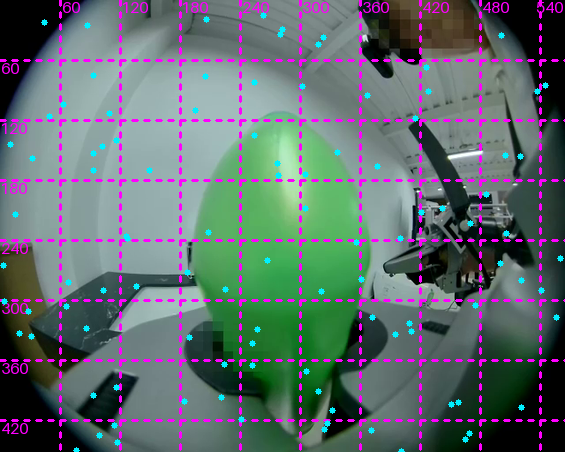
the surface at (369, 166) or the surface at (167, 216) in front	The surface at (167, 216)
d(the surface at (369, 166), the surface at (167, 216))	190.0 cm
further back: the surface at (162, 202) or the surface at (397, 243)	The surface at (397, 243)
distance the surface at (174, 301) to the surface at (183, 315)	10.6 cm
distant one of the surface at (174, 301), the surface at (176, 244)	The surface at (176, 244)
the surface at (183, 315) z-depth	28.9 cm
